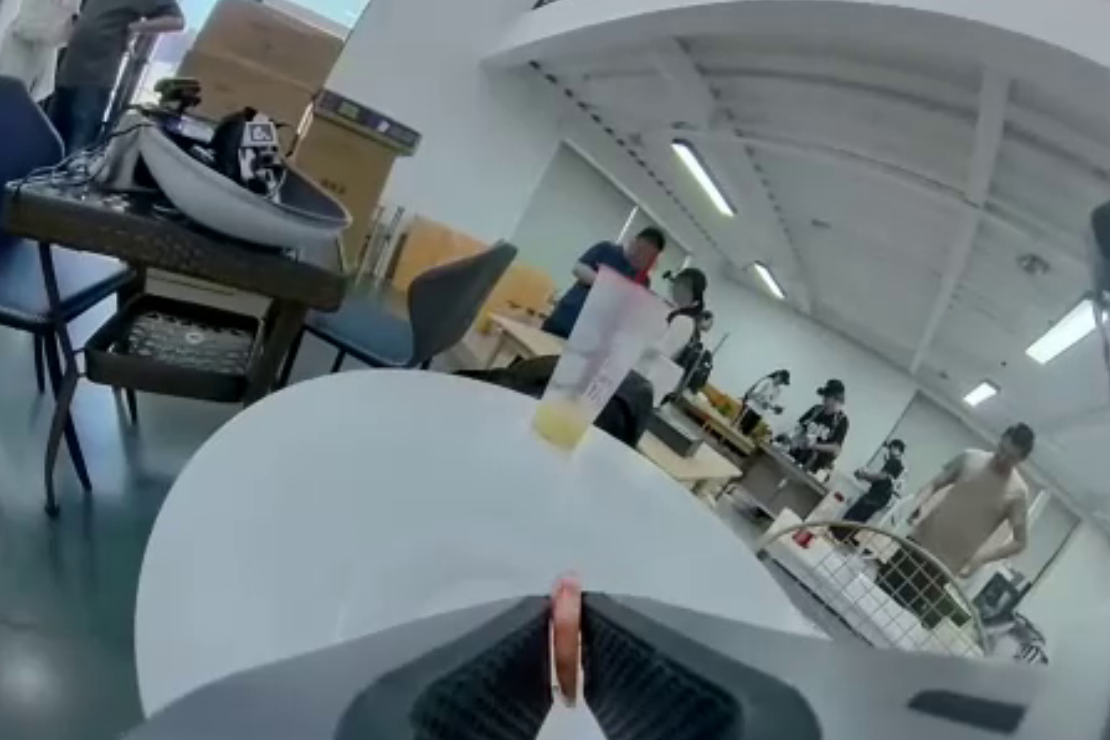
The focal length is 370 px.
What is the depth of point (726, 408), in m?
5.012
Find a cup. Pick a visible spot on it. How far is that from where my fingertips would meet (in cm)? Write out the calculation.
Where the fingertips would meet: at (582, 576), depth ≈ 11.0 cm
Cup: at (619, 321), depth ≈ 32.0 cm
Forward = object depth - fingertip depth = 32.0 - 11.0 = 21.0 cm
Right of the fingertips ≈ 4.7 cm
Down from the fingertips ≈ -12.6 cm
Total distance = √(forward² + right² + down²) = √(21.0² + 4.7² + (-12.6)²) = 24.9 cm
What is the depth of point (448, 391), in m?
0.359
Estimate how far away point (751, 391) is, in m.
4.740
